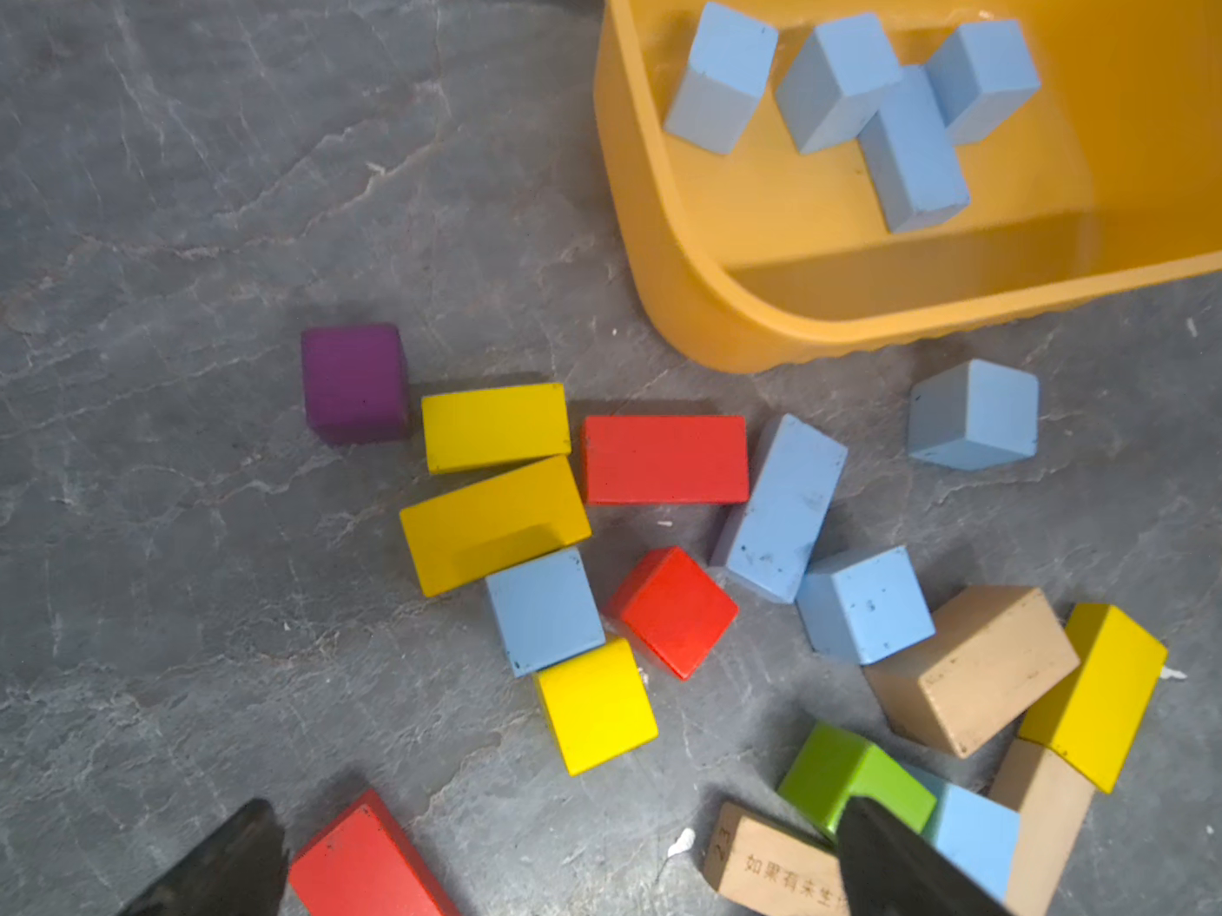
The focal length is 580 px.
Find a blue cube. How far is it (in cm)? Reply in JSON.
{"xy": [544, 609], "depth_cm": 17.8}
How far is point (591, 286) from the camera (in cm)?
22.7
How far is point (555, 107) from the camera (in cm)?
23.5
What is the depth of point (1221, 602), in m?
0.254
